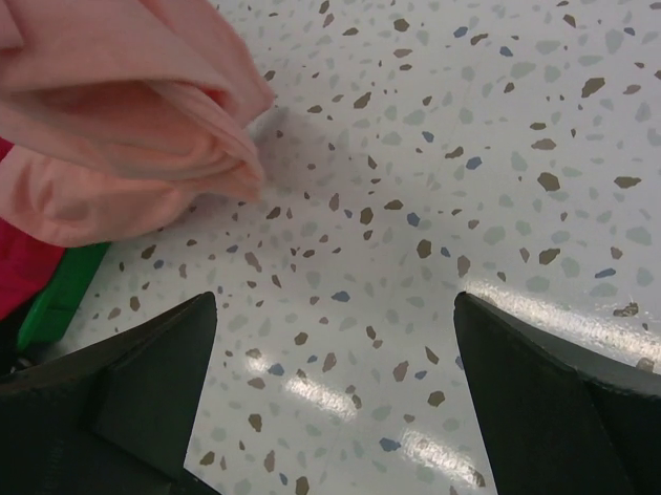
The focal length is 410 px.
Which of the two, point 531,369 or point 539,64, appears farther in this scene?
point 539,64

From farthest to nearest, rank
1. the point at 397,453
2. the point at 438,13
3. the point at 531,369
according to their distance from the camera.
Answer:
the point at 438,13, the point at 397,453, the point at 531,369

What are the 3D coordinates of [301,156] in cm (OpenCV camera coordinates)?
(-3.3, -10.5, 48.2)

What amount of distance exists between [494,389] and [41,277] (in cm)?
53.6

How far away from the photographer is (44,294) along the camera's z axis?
0.492 meters

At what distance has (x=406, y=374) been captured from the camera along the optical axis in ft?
1.251

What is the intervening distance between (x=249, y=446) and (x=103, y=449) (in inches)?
14.94

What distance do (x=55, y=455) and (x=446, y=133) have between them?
423mm

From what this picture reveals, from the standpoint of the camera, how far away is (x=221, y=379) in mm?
449

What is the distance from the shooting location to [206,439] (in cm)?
43.7

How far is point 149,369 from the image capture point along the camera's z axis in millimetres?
97

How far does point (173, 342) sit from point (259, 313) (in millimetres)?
345

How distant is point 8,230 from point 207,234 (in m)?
0.211

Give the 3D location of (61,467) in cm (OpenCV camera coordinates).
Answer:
(-4.5, 3.7, 6.8)

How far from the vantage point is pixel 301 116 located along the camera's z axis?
49.6cm

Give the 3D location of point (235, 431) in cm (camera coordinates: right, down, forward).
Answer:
(-9.9, 19.2, 42.8)

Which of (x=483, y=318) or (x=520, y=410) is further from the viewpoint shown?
(x=483, y=318)

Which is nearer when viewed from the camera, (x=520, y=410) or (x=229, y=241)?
(x=520, y=410)

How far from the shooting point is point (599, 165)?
1.199ft

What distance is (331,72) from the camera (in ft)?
1.629

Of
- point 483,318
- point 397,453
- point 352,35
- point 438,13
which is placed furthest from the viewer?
point 352,35

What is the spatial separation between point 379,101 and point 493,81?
0.396ft

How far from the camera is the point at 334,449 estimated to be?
388 millimetres
